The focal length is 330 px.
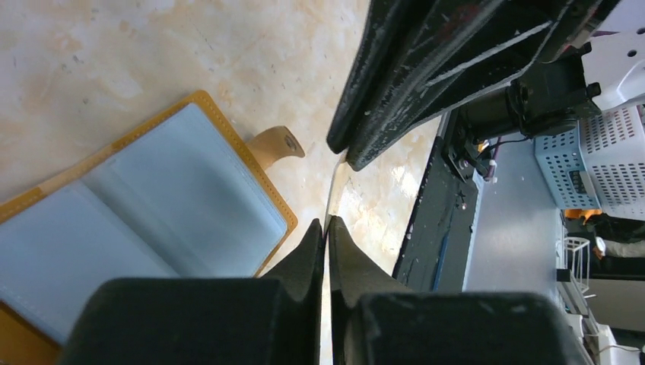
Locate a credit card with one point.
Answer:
(333, 190)

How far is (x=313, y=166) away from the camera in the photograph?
0.249 meters

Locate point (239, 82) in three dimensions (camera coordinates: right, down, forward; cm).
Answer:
(-5.7, -6.5, 21.2)

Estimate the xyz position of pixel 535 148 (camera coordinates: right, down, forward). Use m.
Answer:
(0.458, -0.075, 0.719)

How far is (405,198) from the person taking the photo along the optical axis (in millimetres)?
335

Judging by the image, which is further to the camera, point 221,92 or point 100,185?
point 221,92

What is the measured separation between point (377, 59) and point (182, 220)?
12.1 centimetres

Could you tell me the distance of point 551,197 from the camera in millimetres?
794

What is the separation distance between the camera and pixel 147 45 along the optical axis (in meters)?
0.174

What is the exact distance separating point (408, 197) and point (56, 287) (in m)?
0.287

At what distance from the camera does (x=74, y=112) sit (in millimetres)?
146

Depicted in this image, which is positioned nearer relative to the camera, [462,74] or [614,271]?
[462,74]

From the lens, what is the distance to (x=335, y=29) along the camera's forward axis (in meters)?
0.293

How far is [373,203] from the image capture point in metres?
0.295

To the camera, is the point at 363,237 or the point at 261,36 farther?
the point at 363,237

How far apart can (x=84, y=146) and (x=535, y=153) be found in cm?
80.7

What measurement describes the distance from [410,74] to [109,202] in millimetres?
133

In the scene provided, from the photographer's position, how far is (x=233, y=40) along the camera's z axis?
0.702 ft
